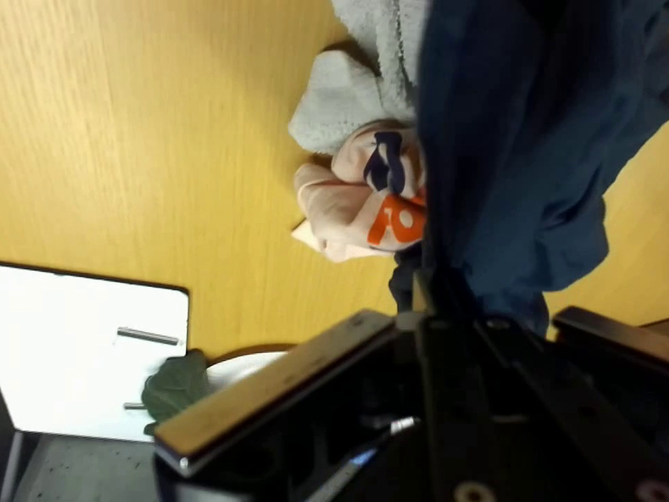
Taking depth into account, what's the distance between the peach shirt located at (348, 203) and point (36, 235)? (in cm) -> About 27.7 centimetres
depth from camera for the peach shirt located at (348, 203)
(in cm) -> About 34.9 centimetres
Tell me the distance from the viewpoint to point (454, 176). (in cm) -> About 16.3 centimetres
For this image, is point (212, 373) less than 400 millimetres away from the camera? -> Nope
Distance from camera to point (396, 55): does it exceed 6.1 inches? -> Yep
